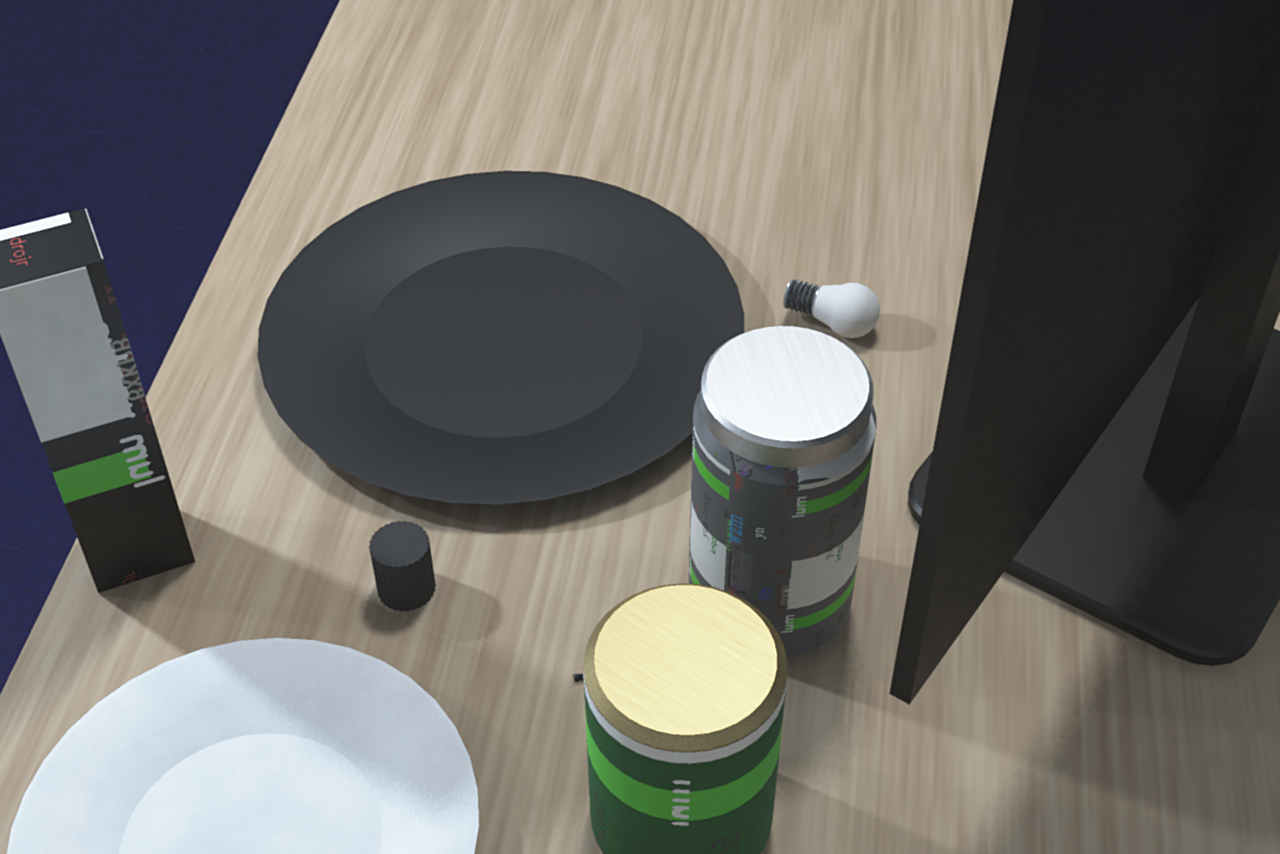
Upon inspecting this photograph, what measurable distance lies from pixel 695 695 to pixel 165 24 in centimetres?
195.2

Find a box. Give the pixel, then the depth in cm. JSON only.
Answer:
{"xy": [88, 400], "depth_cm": 69.7}

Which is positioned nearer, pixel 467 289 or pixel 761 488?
pixel 761 488

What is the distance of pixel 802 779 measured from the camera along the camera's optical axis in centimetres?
70.7

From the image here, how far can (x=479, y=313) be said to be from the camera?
898 mm

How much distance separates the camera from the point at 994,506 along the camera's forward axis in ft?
1.869

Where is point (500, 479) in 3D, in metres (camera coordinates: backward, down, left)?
(-0.806, 0.025, 0.066)

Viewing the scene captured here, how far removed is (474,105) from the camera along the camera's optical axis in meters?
1.032

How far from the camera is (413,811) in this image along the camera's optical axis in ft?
2.252

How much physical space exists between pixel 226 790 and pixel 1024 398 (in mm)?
369

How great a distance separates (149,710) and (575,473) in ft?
0.723

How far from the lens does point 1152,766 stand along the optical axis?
2.333 ft

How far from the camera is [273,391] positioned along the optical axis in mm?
843

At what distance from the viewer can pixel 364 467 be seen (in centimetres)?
80.9

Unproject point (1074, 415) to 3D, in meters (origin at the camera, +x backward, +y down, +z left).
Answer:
(-0.617, -0.004, -0.157)

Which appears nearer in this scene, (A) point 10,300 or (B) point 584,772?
(A) point 10,300

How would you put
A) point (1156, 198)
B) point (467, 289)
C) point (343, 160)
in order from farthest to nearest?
point (343, 160), point (467, 289), point (1156, 198)

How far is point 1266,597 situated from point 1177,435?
8.2 cm

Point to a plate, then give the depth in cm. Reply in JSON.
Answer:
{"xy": [497, 336], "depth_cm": 88.6}
